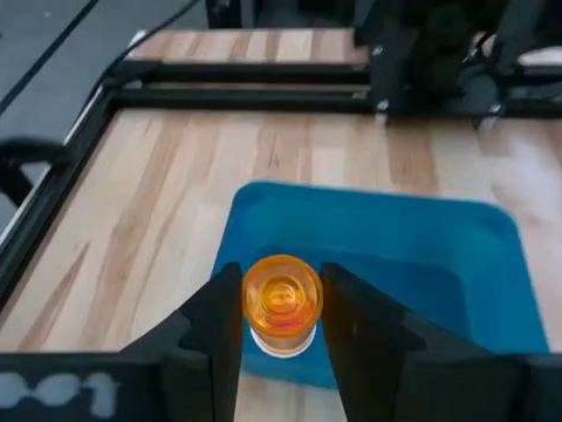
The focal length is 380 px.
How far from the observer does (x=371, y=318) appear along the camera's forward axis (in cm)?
7.3

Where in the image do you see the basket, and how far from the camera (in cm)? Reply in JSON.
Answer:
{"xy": [482, 235], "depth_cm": 26.9}

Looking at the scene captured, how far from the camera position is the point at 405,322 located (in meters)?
0.071

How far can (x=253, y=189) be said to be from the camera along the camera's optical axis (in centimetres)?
27.4

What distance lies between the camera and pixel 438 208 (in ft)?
0.875

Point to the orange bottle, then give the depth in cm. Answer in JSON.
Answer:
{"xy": [283, 300], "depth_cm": 9.6}

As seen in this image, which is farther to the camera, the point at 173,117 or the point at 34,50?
the point at 34,50

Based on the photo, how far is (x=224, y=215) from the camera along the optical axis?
338 mm

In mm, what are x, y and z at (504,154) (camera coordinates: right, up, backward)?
(209, 53, -373)

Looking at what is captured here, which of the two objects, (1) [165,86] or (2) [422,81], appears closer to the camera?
(2) [422,81]

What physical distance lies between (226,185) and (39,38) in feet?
8.408

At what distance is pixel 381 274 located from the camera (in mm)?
299

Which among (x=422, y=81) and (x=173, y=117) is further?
(x=173, y=117)

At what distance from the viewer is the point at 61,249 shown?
0.320m

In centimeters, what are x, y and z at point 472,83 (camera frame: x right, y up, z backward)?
(19.2, 12.8, -39.7)

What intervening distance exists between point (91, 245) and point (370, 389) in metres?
0.310

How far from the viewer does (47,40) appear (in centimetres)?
219.7

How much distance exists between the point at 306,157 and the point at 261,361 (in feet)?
0.687

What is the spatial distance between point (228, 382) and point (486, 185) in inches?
13.58
